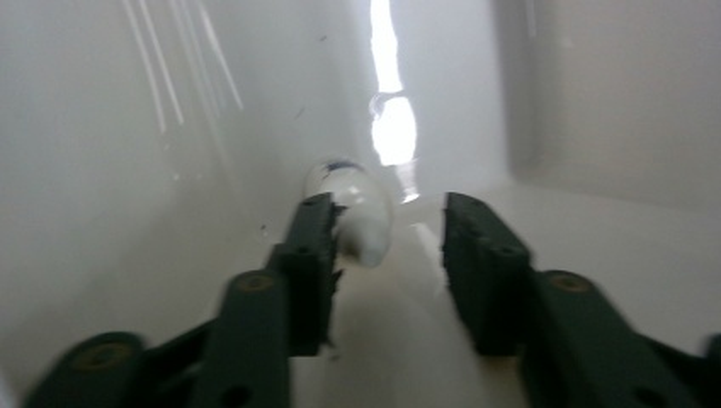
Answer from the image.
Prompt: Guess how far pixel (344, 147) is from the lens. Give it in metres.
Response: roughly 0.173 meters

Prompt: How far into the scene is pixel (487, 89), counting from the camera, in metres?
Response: roughly 0.176 meters

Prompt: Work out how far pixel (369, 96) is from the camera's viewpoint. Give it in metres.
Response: roughly 0.170 meters

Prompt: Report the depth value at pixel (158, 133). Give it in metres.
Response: roughly 0.161 meters

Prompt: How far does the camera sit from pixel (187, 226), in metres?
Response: roughly 0.171 meters

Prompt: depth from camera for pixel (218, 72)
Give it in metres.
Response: roughly 0.160 meters

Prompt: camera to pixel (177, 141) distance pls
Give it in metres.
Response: roughly 0.163 meters

